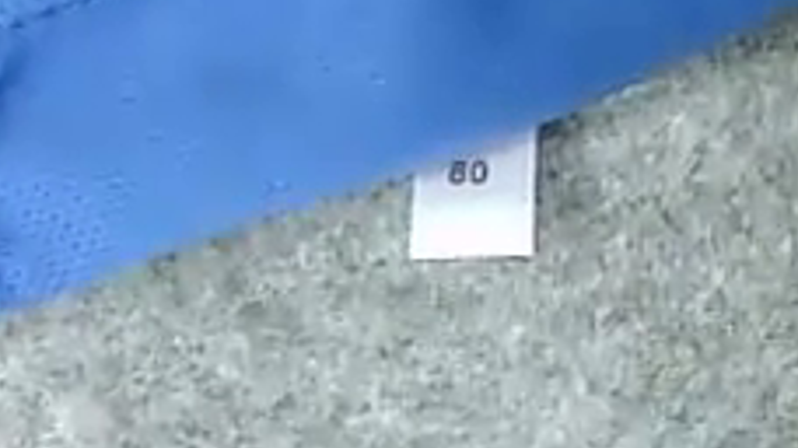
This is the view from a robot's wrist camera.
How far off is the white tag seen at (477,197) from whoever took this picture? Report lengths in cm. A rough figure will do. Approx. 18 cm
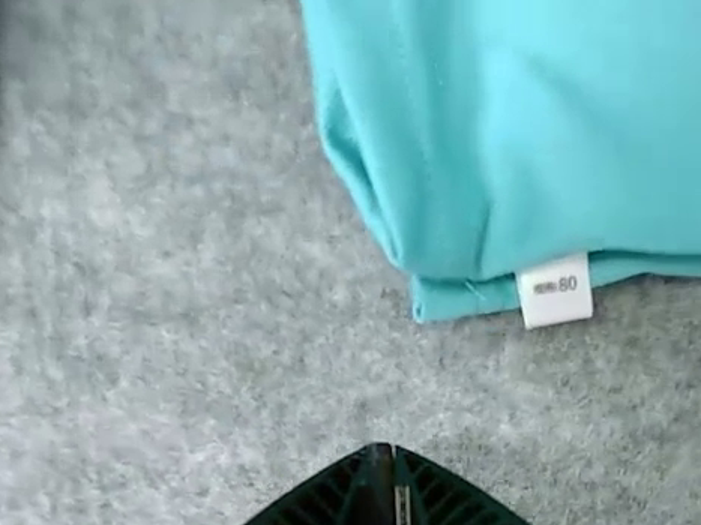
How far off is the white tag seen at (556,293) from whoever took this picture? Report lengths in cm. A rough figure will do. Approx. 14 cm
